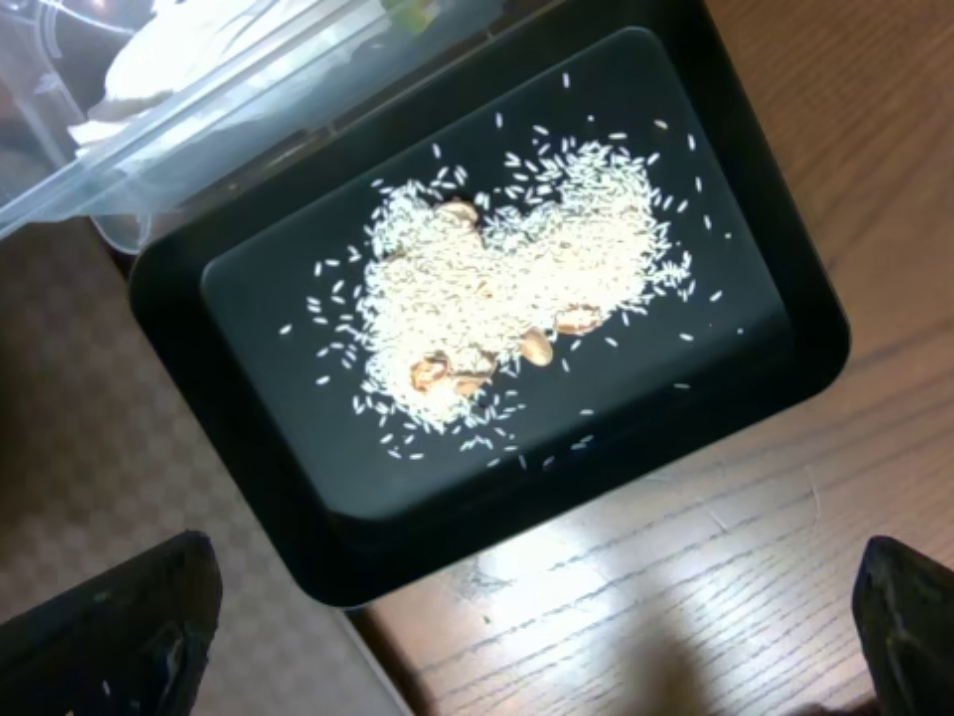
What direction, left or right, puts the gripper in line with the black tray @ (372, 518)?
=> left
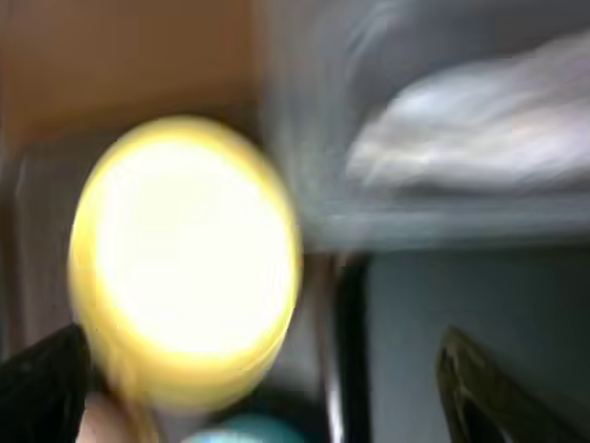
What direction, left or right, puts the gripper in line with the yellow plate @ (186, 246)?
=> left
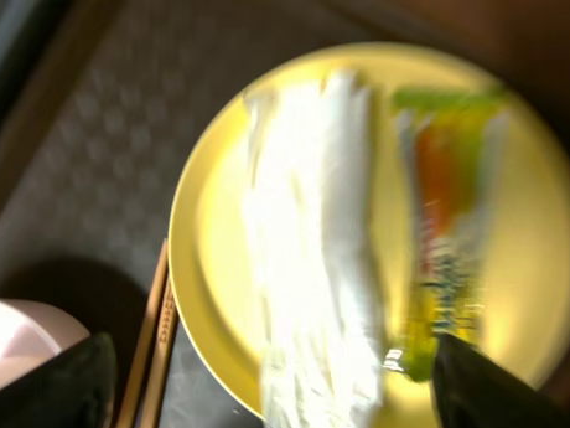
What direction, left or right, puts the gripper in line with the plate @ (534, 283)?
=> right
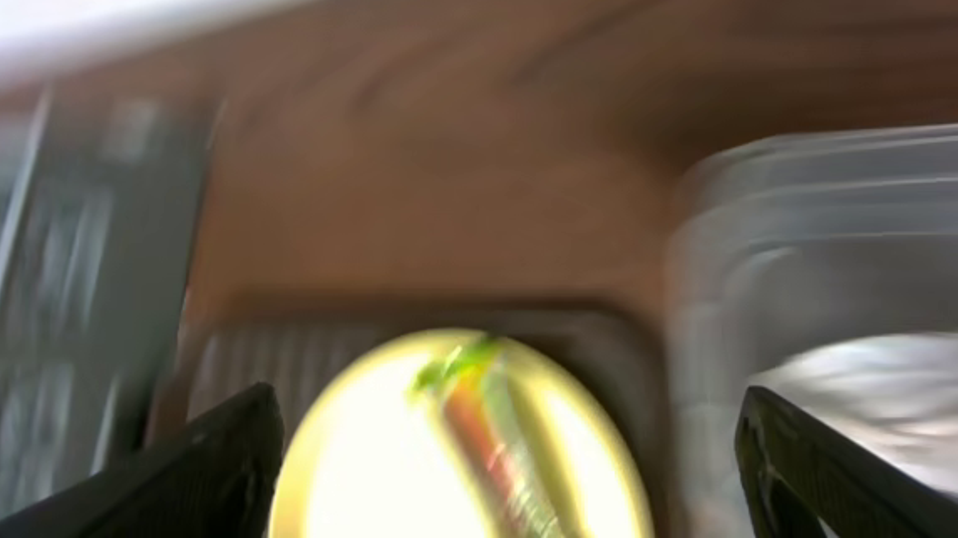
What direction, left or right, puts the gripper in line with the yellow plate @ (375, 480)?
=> left
